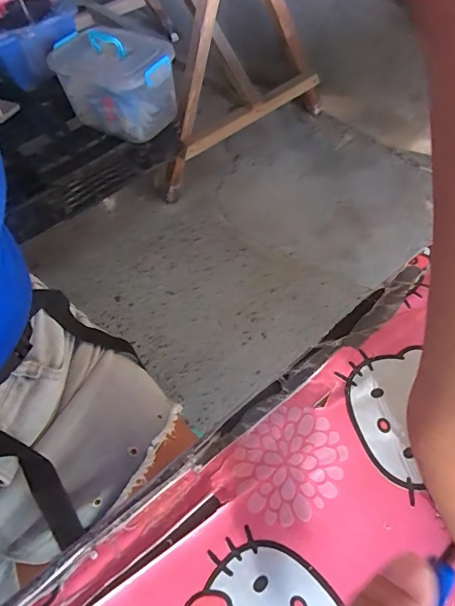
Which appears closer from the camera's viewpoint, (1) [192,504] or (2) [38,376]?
(1) [192,504]

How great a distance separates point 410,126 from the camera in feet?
5.137

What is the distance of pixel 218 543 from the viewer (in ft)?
0.753

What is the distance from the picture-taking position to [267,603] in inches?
8.46

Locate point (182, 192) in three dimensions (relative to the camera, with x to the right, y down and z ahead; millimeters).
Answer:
(-170, -414, 1617)

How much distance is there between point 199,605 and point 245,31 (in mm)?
2041

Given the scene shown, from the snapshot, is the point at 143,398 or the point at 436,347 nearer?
the point at 436,347

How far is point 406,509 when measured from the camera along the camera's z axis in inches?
9.25

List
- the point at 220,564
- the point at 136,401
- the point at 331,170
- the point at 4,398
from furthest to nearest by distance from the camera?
the point at 331,170, the point at 136,401, the point at 4,398, the point at 220,564

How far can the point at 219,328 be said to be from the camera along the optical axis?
131.7cm

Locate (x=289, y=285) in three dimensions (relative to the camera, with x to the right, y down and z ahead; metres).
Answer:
(0.201, -0.056, 1.388)

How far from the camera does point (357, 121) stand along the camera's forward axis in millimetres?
1710

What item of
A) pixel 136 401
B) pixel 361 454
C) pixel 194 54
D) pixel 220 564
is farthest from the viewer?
pixel 194 54

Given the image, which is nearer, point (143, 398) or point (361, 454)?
point (361, 454)

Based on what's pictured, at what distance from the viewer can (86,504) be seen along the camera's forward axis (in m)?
0.384

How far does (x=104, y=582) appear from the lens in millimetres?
222

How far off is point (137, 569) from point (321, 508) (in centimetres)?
10.3

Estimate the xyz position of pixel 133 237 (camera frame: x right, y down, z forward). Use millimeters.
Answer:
(-335, -233, 1536)

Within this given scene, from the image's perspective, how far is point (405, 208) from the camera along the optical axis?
1.486 meters

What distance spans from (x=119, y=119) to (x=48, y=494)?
109.0 centimetres

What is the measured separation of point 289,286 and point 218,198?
48.4 cm

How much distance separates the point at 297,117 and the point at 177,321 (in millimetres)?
1096

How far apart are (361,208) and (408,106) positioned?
401 mm
